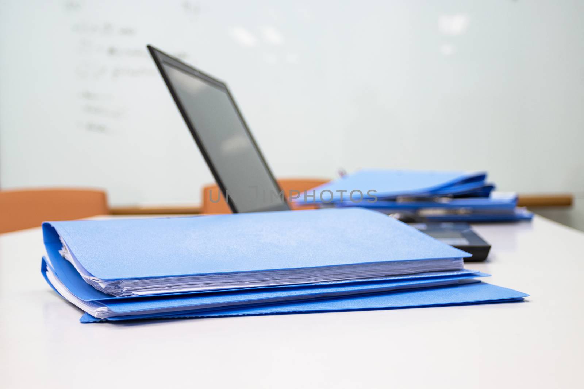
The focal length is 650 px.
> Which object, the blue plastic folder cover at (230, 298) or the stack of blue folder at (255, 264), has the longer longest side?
stack of blue folder
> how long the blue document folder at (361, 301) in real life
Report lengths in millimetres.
314
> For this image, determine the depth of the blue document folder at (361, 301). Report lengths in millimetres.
461
